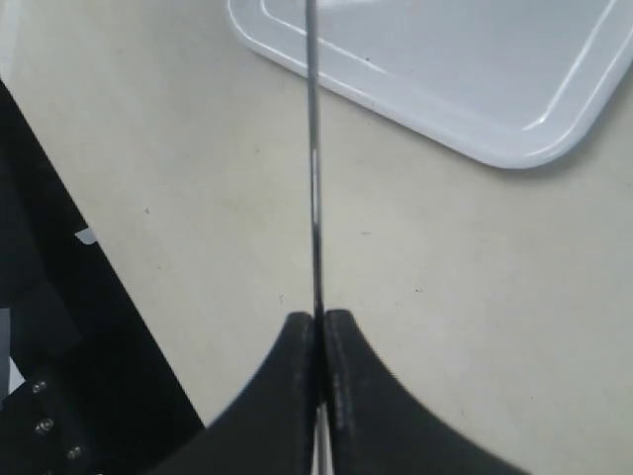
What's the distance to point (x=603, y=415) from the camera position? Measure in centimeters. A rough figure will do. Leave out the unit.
22
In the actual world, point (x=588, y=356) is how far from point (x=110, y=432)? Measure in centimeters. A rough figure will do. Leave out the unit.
37
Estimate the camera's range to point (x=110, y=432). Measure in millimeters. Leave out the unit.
417
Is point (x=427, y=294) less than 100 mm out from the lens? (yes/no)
no
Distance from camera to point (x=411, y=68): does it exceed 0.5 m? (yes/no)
no
